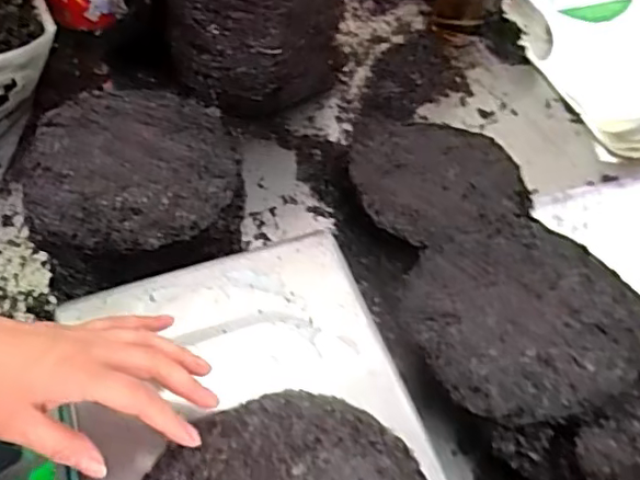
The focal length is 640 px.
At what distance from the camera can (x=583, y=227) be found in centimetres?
78.8

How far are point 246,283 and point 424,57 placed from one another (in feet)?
1.804

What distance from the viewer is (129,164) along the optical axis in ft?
1.987

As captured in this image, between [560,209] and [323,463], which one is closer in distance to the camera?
[323,463]

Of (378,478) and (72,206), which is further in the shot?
(72,206)

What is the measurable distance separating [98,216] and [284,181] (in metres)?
0.271

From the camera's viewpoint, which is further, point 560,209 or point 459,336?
point 560,209

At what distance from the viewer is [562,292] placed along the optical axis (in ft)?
2.020

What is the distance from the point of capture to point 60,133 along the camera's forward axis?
23.65 inches

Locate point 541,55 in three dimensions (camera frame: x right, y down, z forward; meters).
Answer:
(0.327, -0.277, 0.953)

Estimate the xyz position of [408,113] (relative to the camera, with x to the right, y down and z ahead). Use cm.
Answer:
(11.8, -17.4, 86.4)

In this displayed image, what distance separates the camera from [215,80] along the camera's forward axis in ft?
2.518

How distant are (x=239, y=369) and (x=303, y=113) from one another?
0.462 m

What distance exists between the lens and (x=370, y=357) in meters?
0.491

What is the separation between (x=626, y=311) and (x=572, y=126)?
0.353 m

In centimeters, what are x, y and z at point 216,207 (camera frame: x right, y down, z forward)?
(-9.9, -3.2, 59.7)

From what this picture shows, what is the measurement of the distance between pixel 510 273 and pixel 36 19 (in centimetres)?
64.4

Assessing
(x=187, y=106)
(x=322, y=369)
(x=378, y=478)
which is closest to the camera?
(x=378, y=478)

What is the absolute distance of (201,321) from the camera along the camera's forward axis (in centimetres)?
49.6

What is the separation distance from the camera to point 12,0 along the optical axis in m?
0.783

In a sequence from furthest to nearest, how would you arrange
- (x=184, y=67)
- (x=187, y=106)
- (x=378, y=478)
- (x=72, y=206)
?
(x=184, y=67)
(x=187, y=106)
(x=72, y=206)
(x=378, y=478)

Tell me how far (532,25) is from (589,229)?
1.146 feet

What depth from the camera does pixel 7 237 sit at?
2.339 feet
